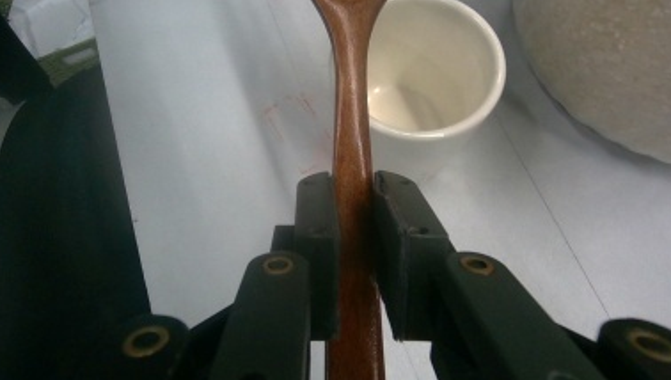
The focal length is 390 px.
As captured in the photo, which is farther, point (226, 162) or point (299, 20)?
point (299, 20)

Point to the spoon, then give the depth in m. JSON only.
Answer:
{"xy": [348, 103], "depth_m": 0.092}

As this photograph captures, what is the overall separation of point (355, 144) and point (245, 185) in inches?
4.75

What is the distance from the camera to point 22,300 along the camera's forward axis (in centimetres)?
24.1

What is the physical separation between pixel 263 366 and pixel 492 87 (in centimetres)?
12.5

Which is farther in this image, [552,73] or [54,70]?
[54,70]

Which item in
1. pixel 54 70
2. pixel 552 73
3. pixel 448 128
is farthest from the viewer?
pixel 54 70

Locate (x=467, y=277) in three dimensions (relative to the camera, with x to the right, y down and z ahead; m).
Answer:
(0.022, 0.015, 0.066)

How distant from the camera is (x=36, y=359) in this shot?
0.775 ft

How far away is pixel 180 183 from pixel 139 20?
111 mm

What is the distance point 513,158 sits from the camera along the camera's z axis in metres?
0.20

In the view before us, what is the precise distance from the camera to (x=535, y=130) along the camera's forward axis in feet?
0.68

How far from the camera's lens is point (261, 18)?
0.23 metres

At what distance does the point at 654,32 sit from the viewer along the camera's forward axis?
0.435ft

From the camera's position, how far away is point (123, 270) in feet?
0.85

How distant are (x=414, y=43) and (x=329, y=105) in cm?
6.0

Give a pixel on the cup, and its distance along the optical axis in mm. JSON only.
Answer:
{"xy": [435, 68], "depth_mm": 180}

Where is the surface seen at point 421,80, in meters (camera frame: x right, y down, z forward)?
(0.043, -0.055, 0.194)

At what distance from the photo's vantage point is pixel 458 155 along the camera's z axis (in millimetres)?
203
